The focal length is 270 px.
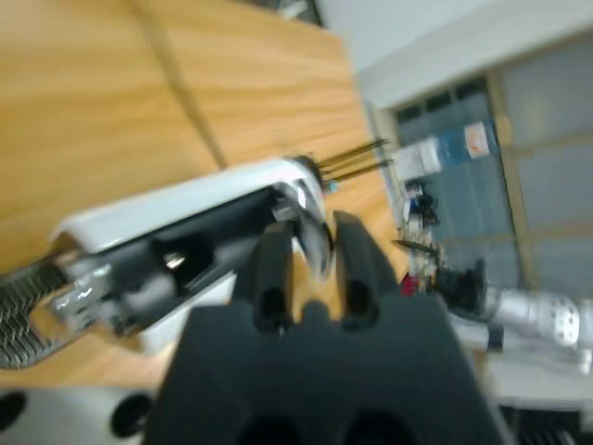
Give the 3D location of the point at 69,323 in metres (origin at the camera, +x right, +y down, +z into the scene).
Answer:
(-0.132, 0.047, 0.153)

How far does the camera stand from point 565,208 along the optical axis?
185.5cm

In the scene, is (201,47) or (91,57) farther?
(201,47)

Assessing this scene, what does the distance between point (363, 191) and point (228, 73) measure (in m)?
0.490

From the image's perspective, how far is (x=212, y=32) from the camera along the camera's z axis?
454 millimetres

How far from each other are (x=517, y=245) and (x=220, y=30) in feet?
8.097

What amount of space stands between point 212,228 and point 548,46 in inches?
89.27

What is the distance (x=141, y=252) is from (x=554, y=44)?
2320 mm

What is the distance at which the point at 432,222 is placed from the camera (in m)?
2.250

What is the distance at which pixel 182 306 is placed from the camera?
0.178 meters

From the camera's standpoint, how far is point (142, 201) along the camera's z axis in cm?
17.2

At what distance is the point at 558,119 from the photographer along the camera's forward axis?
1.648 m

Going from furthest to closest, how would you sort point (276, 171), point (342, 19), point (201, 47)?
point (342, 19)
point (201, 47)
point (276, 171)

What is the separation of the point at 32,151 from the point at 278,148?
0.374 metres

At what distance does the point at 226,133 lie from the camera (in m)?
0.462

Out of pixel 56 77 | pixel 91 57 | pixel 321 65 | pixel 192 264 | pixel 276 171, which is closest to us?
pixel 192 264

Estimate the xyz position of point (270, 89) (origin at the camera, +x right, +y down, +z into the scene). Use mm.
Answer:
(-65, -301, 549)

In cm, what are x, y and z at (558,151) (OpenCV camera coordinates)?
(164.7, -57.1, 173.6)

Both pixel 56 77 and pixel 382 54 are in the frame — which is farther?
pixel 382 54

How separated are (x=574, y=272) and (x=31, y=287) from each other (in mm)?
2871

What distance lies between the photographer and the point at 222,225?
0.201 m

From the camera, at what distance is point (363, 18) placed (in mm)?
1587

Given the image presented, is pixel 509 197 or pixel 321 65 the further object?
pixel 509 197
